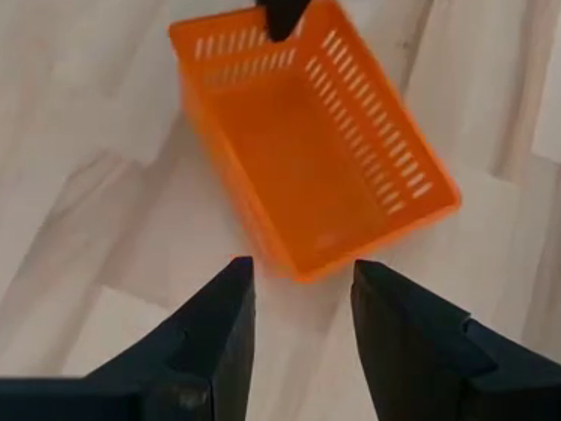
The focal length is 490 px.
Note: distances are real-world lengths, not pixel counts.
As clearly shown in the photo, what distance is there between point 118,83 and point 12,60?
0.244 feet

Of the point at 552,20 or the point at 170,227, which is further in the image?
the point at 552,20

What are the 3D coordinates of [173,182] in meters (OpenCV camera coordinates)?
(-0.068, -0.018, 0.307)

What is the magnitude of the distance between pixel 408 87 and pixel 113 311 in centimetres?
24.4

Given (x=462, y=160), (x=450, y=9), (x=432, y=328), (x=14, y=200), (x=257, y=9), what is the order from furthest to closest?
1. (x=450, y=9)
2. (x=462, y=160)
3. (x=14, y=200)
4. (x=257, y=9)
5. (x=432, y=328)

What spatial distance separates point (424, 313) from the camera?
7.9 cm

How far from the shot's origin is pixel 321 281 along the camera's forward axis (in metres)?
0.30

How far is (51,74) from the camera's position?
1.051 feet

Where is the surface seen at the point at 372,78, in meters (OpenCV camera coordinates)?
(0.052, -0.075, 0.276)

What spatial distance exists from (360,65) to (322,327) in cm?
15.5

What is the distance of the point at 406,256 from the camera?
12.10 inches

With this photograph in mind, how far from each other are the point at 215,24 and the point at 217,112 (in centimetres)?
7.2

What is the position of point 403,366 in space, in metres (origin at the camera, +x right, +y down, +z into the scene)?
(0.020, 0.025, 0.080)

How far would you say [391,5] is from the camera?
359 mm

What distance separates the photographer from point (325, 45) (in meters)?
0.30

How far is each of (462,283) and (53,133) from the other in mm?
277

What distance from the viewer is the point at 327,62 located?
0.991 ft

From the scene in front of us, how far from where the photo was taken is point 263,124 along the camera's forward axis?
323 millimetres

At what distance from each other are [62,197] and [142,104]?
80mm

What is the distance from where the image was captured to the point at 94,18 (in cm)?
33.5

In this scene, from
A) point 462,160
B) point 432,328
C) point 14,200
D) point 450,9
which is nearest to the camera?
point 432,328

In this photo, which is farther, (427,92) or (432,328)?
(427,92)

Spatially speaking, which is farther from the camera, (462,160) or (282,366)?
(462,160)
